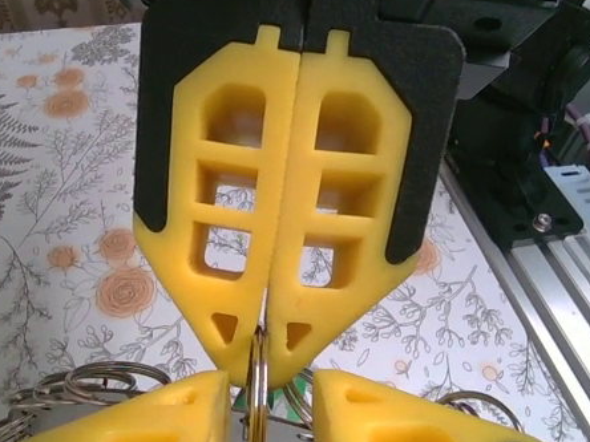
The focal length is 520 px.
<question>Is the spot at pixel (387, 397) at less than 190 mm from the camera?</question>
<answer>Yes</answer>
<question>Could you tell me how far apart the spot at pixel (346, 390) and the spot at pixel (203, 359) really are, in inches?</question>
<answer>~9.9 in</answer>
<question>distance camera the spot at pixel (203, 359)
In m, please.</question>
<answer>~0.318 m</answer>
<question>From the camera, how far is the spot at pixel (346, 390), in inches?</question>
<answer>~3.2 in</answer>
